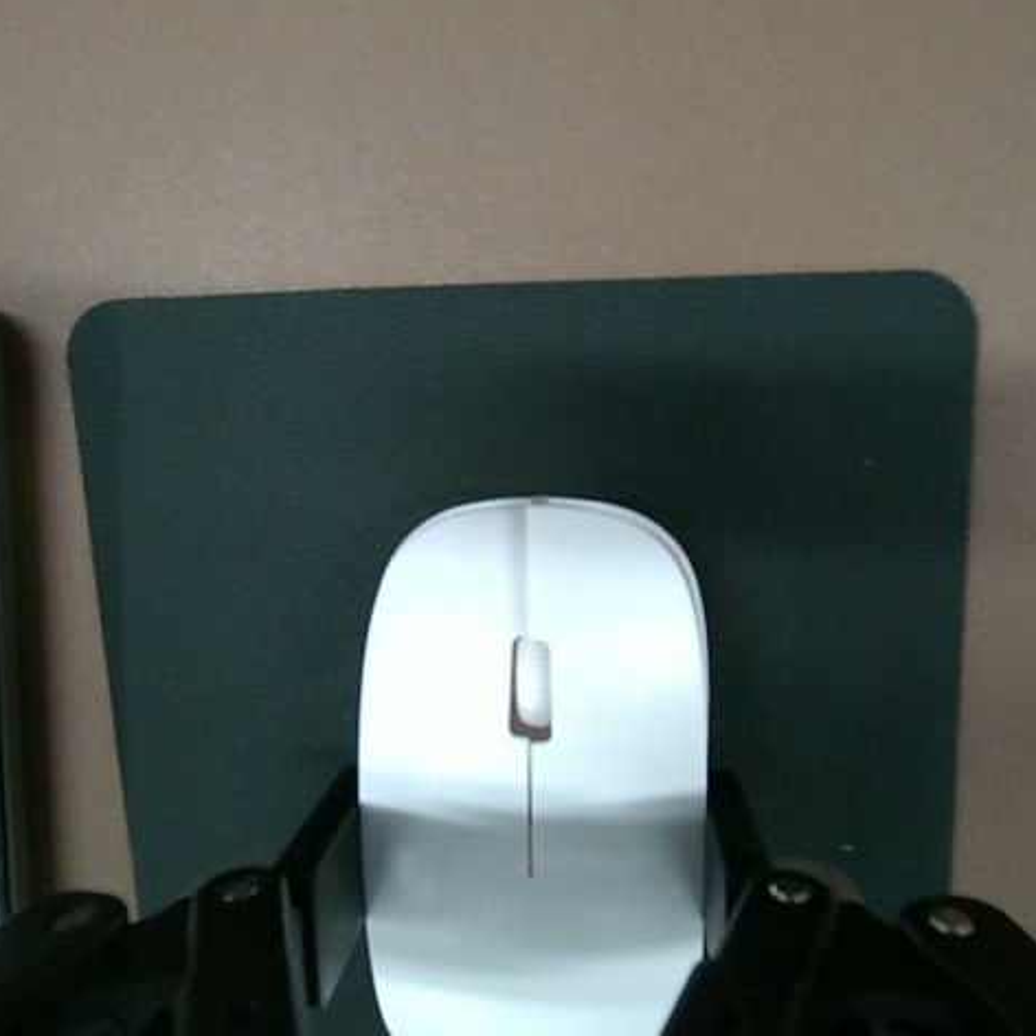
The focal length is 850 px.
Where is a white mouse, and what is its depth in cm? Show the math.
Position in the image: (536, 690)
Edge pixels: (361, 767), (705, 767)
Size in pixels = 705 − 361 = 344 px
Physical size ≈ 5.7 cm
Depth = focal length × physical size ÷ size in pixels = 850 × 5.7 ÷ 344 = 14.1 cm
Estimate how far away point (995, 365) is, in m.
0.147
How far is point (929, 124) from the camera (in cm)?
14.2
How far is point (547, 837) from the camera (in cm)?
13.7
